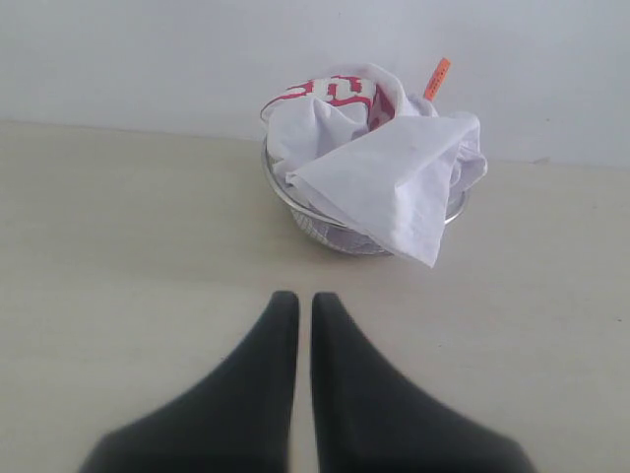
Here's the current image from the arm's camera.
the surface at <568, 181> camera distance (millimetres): 655
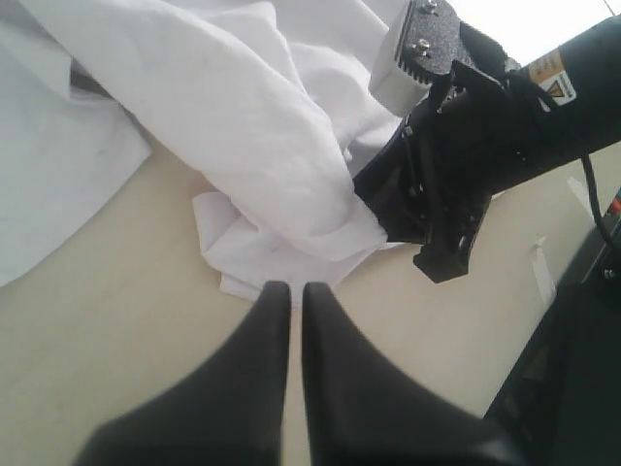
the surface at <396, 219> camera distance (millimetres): 263
